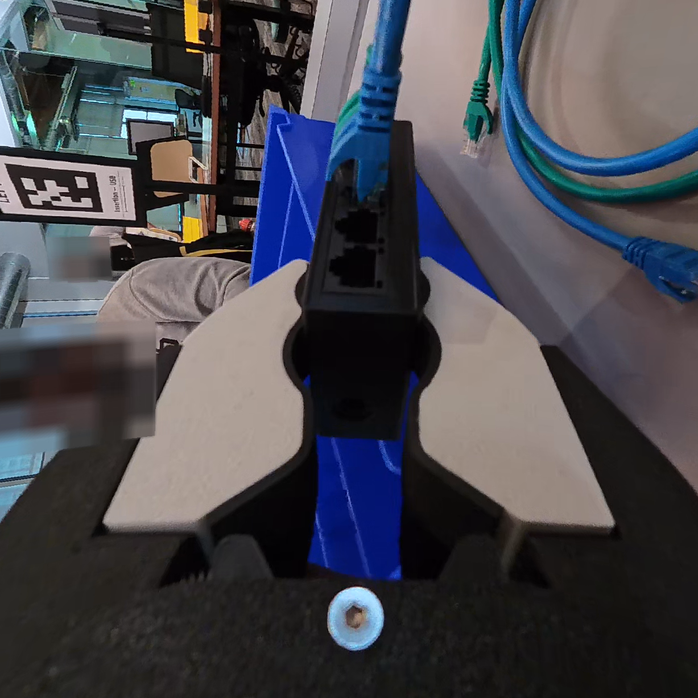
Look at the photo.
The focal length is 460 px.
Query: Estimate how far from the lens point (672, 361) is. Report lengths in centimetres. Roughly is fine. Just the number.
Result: 16
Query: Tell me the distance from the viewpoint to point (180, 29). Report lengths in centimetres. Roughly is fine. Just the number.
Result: 249
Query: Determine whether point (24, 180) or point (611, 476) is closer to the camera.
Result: point (611, 476)
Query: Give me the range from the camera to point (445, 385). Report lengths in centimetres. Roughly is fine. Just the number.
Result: 8
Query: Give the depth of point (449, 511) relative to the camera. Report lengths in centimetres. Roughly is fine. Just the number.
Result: 7
